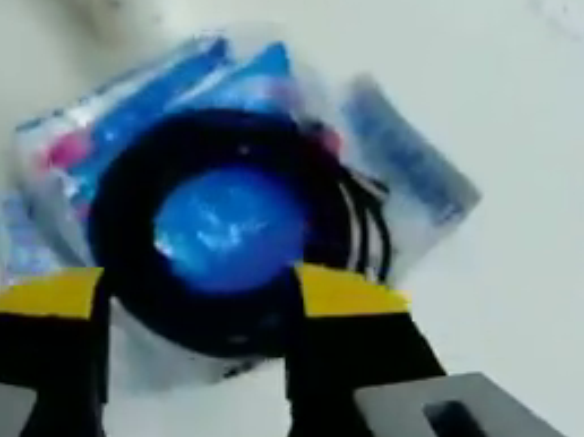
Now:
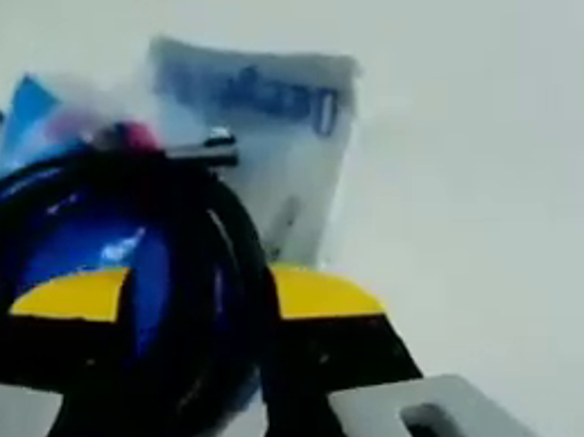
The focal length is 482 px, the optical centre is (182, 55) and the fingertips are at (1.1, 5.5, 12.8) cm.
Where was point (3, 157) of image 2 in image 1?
[221, 85]
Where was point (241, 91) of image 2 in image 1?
[405, 160]
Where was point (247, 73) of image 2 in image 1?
[417, 154]
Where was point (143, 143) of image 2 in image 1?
[333, 151]
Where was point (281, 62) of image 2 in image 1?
[441, 164]
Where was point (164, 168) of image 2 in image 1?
[347, 181]
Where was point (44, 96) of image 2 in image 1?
[284, 65]
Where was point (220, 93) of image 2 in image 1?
[391, 151]
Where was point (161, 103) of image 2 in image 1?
[345, 124]
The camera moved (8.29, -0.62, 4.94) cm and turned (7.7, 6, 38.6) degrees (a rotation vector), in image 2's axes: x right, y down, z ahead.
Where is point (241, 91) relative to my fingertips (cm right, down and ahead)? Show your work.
Same point in image 1: (405, 160)
Lens distortion: too large to triangulate
Estimated depth ≈ 16.7 cm
Right of the camera = (x - centre x) * depth / focal length = (241 - 182) * 16.7 / 482 = 2.0 cm
Down from the camera = (y - centre y) * depth / focal length = (91 - 55) * 16.7 / 482 = 1.2 cm
From the fingertips = (right, down, depth) - fingertips = (2.0, 1.2, 16.7) - (1.1, 5.5, 12.8) = (0.9, -4.3, 3.9) cm
Between the fingers? no
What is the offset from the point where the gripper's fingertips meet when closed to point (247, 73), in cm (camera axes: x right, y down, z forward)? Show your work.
Same point in image 1: (417, 154)
Lens distortion: too large to triangulate
Estimated depth ≈ 16.3 cm
Right of the camera = (x - centre x) * depth / focal length = (247 - 182) * 16.3 / 482 = 2.2 cm
Down from the camera = (y - centre y) * depth / focal length = (73 - 55) * 16.3 / 482 = 0.6 cm
From the fingertips = (right, down, depth) - fingertips = (2.2, 0.6, 16.3) - (1.1, 5.5, 12.8) = (1.1, -4.9, 3.5) cm
Between the fingers? no
